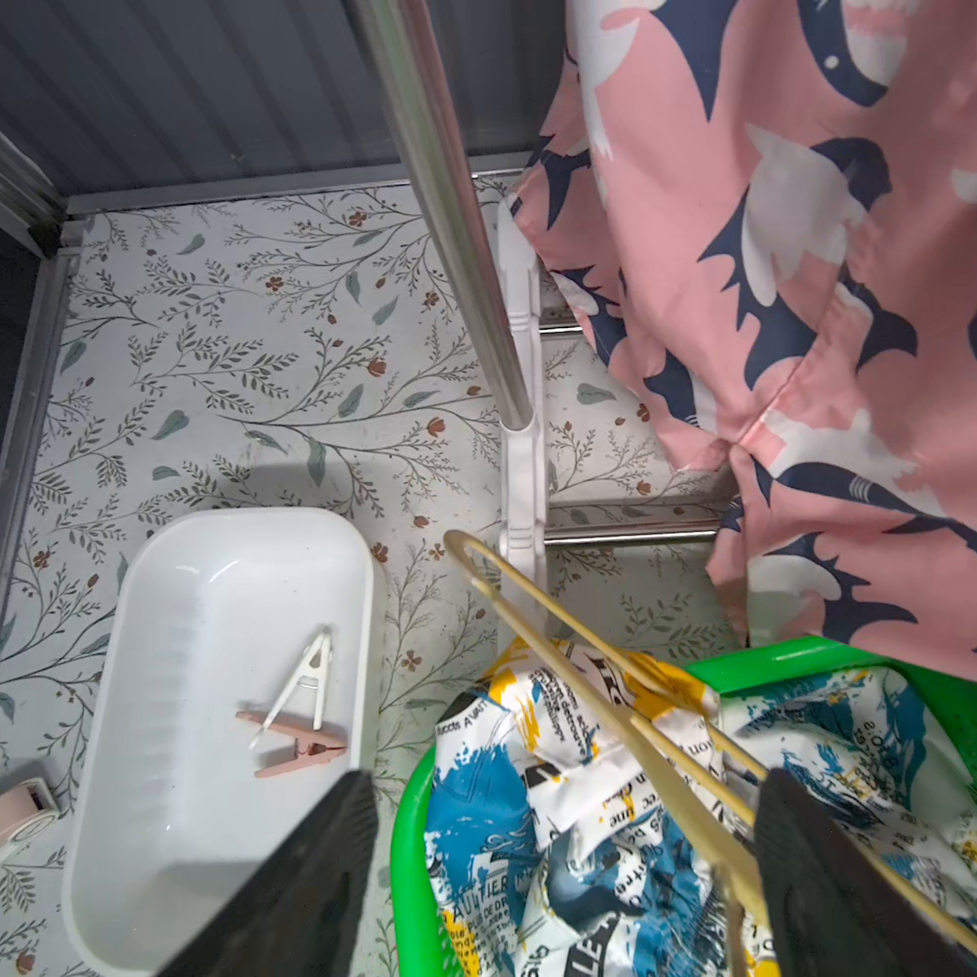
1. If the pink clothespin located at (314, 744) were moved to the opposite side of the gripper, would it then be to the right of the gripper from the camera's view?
yes
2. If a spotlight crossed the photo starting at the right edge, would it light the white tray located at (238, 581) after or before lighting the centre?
after
